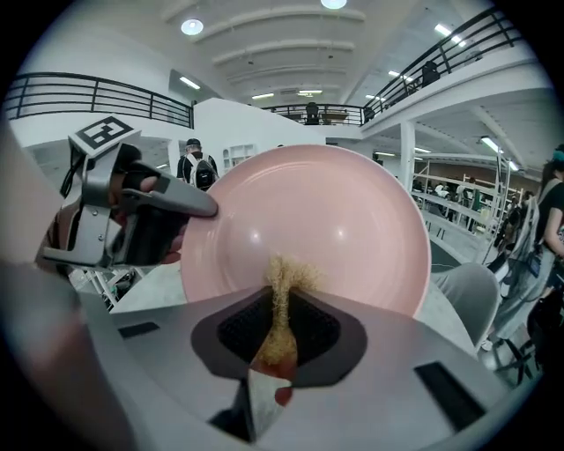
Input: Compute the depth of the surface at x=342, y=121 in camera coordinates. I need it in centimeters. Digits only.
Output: 396.9
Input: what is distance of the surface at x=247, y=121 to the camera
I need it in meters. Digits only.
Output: 2.939
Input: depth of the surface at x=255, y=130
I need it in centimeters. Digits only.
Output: 303.3
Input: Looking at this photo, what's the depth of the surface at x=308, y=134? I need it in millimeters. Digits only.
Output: 3045
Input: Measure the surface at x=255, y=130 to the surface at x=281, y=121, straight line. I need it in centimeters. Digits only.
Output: 72.7
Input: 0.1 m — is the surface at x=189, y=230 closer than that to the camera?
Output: nope
